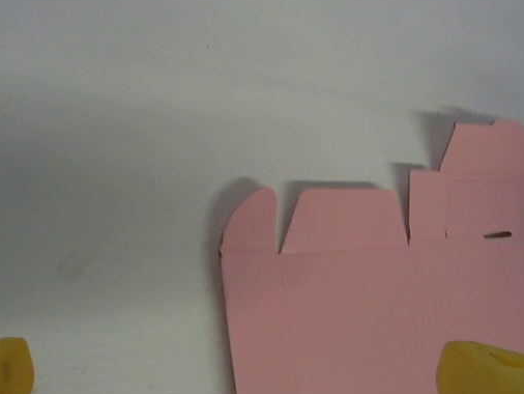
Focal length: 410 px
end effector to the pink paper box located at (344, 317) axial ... 11 centimetres
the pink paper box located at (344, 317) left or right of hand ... Right
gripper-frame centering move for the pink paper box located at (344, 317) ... Right: 6 centimetres, then down: 8 centimetres
